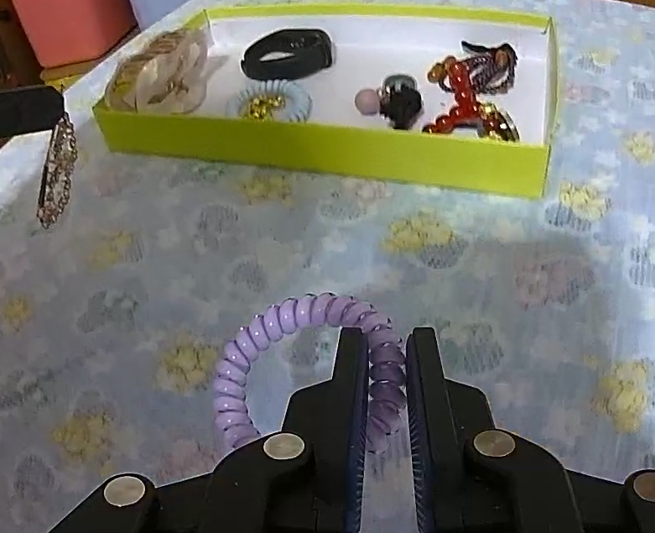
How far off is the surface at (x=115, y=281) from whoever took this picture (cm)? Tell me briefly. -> The surface at (x=115, y=281) is at a depth of 24.4 centimeters.
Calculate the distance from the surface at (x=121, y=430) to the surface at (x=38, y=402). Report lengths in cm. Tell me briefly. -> A string stretched from the surface at (x=121, y=430) to the surface at (x=38, y=402) would measure 5.0 centimeters.
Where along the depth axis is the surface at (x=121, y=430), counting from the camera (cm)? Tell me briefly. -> The surface at (x=121, y=430) appears at a camera distance of 19.1 centimeters.
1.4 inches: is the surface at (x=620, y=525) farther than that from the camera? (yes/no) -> Yes.
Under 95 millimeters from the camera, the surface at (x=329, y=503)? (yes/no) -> Yes.
